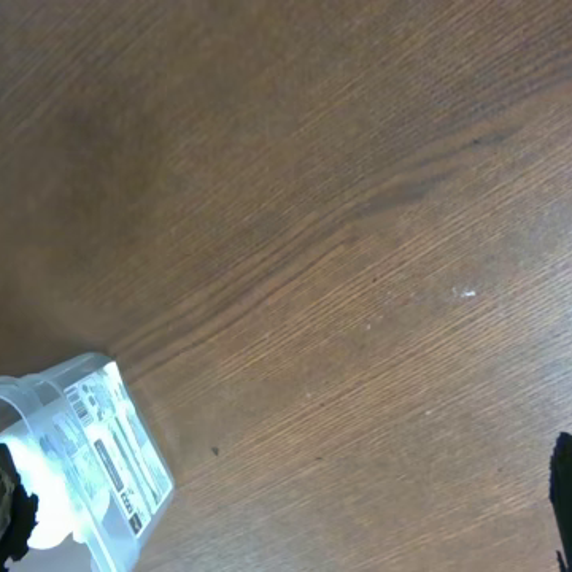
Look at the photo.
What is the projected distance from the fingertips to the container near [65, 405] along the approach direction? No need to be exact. approx. 15 centimetres
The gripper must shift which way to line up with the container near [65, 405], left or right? left
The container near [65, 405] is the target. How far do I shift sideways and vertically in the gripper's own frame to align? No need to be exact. 11 centimetres left and 10 centimetres down
